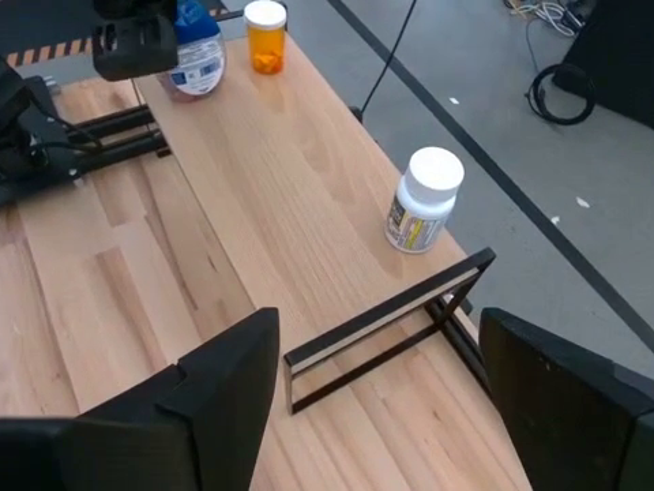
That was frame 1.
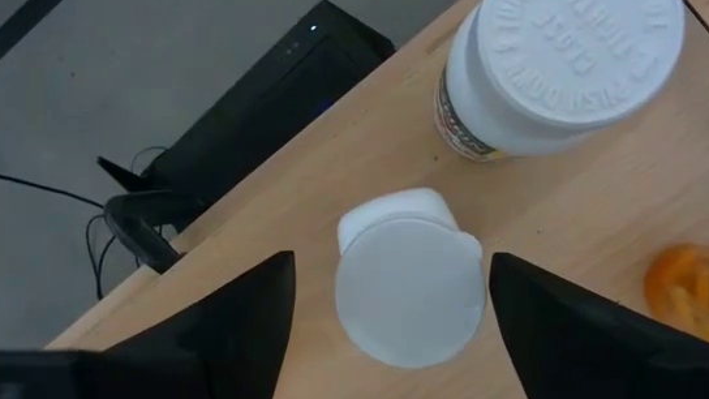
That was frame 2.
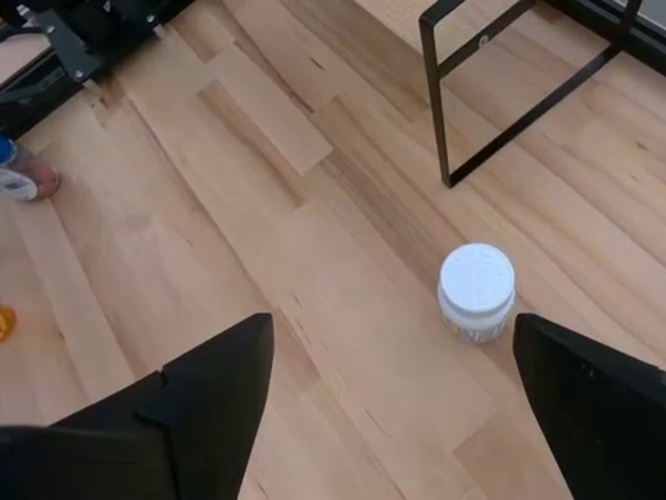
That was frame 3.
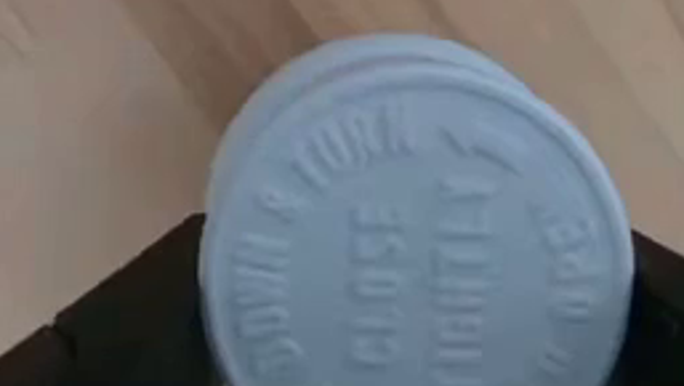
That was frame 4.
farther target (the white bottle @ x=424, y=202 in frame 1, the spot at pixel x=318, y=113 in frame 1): spot at pixel x=318, y=113 in frame 1
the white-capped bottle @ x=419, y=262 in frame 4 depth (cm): 8.6
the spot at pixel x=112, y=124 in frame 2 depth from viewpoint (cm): 124.6
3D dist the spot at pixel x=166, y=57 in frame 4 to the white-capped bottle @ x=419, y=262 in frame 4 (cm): 10.5
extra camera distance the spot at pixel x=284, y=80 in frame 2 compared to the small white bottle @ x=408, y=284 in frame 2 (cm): 58.8
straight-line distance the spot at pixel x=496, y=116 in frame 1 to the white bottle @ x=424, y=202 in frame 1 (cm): 187.7
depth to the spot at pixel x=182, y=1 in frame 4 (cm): 17.3
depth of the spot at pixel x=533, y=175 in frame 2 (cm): 17.9
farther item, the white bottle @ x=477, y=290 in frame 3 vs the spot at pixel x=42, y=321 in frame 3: spot at pixel x=42, y=321 in frame 3
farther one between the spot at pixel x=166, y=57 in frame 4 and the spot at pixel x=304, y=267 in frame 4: spot at pixel x=166, y=57 in frame 4
